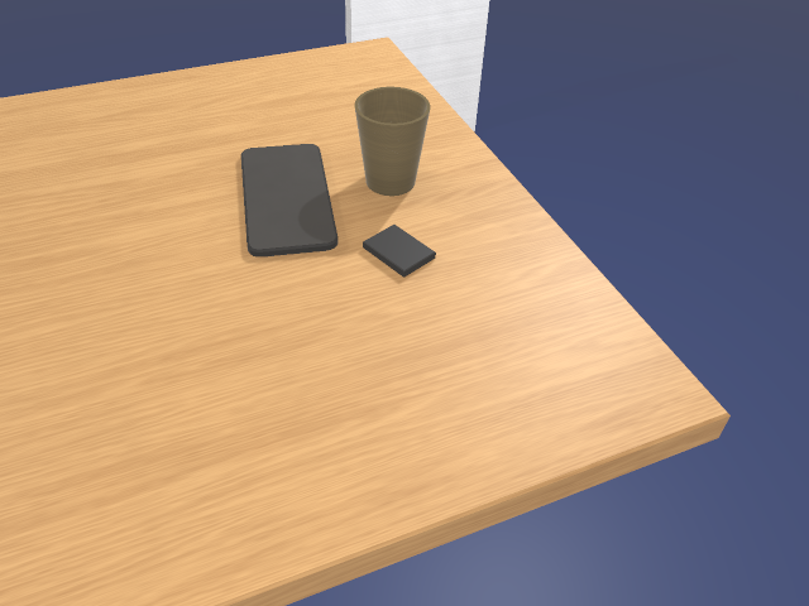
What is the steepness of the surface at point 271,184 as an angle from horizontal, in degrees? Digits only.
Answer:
0
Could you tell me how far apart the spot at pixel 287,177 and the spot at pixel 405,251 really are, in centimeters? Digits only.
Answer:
14.7
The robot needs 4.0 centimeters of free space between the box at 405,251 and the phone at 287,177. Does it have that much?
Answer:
no
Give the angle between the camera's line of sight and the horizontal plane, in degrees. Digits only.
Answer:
44
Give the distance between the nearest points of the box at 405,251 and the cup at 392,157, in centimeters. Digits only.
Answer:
4.9
